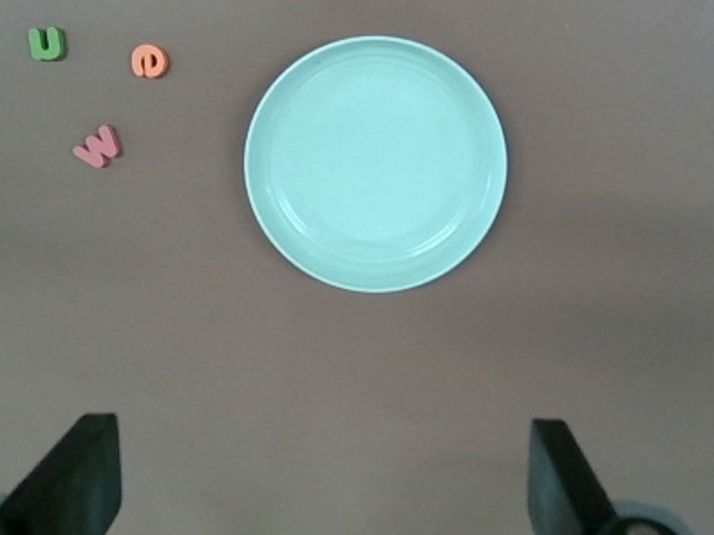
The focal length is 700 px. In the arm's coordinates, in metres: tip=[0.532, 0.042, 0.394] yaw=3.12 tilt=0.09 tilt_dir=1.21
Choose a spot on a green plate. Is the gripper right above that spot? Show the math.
Green plate: pixel (375, 165)
Where the gripper would land: (372, 156)
Error right in the image ≈ 0.002 m
Error up in the image ≈ -0.007 m
Image right, in the arm's axes = (cos(yaw), sin(yaw)) = (cos(3.12), sin(3.12)) = (-1.000, 0.022)
Image up, in the arm's axes = (-sin(yaw), cos(yaw)) = (-0.022, -1.000)
Move = error right × image right + error up × image up = 0.002 × (-1.000, 0.022) + (-0.007) × (-0.022, -1.000) = (-0.002, 0.007) m
New position = tip + move = (0.532, 0.042) + (-0.002, 0.007) = (0.530, 0.049) m
Length of the move = √((-0.002)² + 0.007²) = 0.007 m
Lined up (within 0.02 m)? 0.007 < 0.02, so yes
